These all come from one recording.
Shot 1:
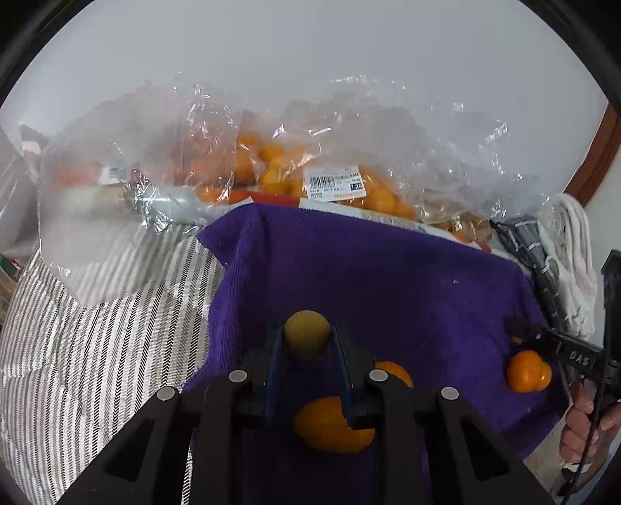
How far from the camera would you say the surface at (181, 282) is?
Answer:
15.0 cm
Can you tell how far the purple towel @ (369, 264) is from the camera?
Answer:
18.3 cm
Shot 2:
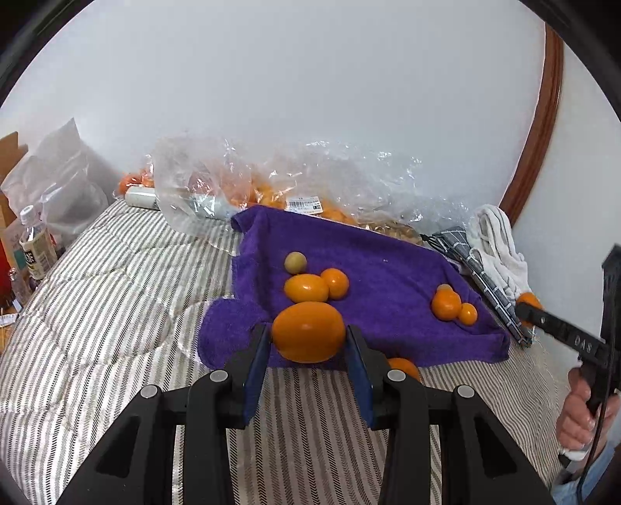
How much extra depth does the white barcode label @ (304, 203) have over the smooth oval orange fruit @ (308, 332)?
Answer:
27.9 cm
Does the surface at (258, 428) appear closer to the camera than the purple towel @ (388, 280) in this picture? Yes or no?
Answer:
Yes
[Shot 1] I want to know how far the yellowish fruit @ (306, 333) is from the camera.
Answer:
10.9 cm
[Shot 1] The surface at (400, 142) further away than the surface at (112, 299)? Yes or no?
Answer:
Yes
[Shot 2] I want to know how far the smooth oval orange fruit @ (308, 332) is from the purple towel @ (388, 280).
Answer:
24.0 cm
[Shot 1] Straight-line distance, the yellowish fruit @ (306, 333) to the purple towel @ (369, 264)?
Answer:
9.5 cm
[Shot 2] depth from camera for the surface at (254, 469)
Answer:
10.3 cm
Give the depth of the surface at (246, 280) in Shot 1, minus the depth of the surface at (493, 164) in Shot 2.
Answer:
-34.0 cm
